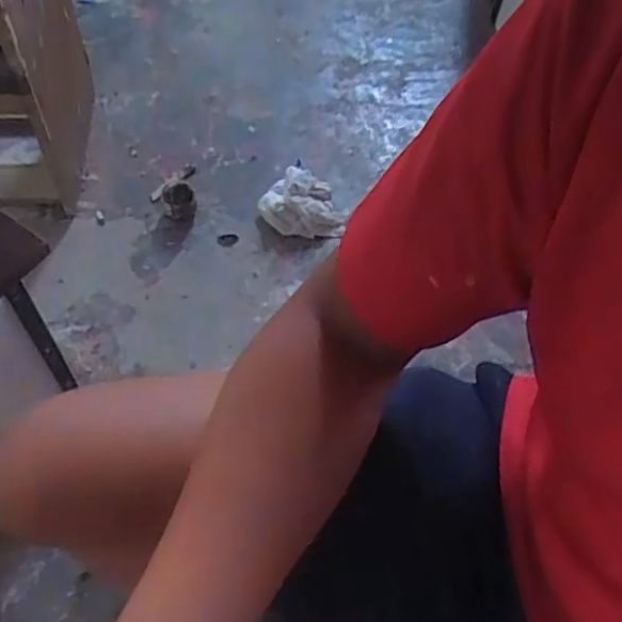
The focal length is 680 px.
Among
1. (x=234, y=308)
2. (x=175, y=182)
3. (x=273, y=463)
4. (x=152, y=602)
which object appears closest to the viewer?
(x=152, y=602)

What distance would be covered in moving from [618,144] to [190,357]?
32.66 inches

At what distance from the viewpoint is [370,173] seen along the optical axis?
1218 millimetres

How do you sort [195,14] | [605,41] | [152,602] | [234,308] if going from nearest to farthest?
[605,41], [152,602], [234,308], [195,14]

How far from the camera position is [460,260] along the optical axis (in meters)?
0.330

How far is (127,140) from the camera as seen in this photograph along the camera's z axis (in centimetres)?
124.0

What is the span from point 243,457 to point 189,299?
2.256 ft

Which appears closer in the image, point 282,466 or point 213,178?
point 282,466

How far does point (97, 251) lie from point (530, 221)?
0.917 m

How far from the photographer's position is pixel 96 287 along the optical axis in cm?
105.5

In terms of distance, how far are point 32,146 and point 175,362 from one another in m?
0.501

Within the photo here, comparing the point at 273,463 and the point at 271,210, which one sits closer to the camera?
the point at 273,463

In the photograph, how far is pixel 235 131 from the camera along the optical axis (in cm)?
125.7

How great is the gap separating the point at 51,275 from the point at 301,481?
0.768m

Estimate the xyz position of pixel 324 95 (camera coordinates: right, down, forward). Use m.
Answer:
(0.028, -0.430, 1.354)

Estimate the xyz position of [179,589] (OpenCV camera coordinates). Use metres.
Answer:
(-0.067, 0.142, 0.351)

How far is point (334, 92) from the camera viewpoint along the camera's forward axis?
136.1cm

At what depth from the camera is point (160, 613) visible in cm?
34.0

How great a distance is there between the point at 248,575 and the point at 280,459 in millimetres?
67

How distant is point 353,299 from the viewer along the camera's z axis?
1.236ft

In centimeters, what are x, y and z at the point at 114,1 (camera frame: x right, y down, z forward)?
(-42.6, -67.1, 145.8)

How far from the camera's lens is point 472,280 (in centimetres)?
33.2

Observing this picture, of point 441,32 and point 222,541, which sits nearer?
point 222,541
